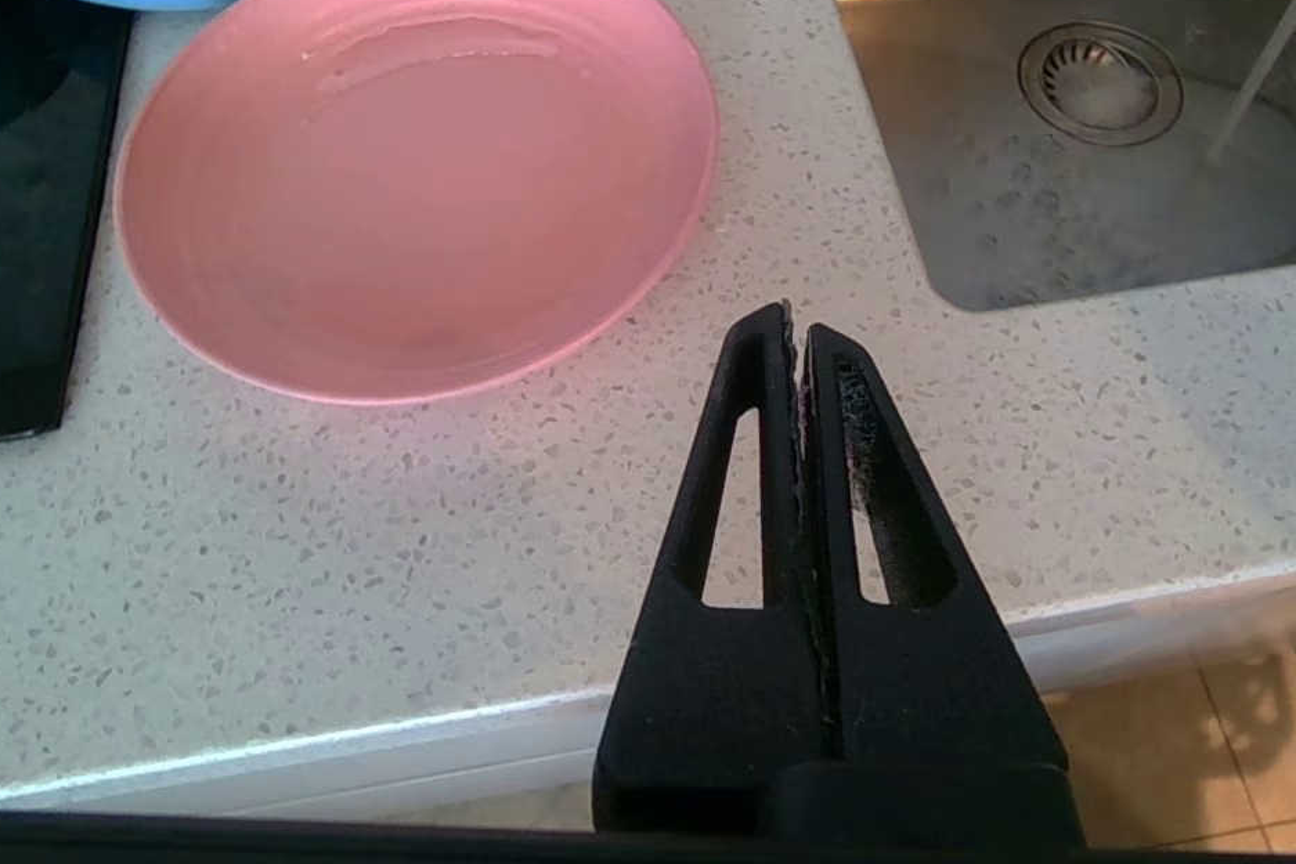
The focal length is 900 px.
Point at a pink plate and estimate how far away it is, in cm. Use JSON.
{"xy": [415, 166], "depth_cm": 34.0}
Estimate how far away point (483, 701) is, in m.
0.25
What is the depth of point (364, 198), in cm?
33.4
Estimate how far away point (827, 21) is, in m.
0.35
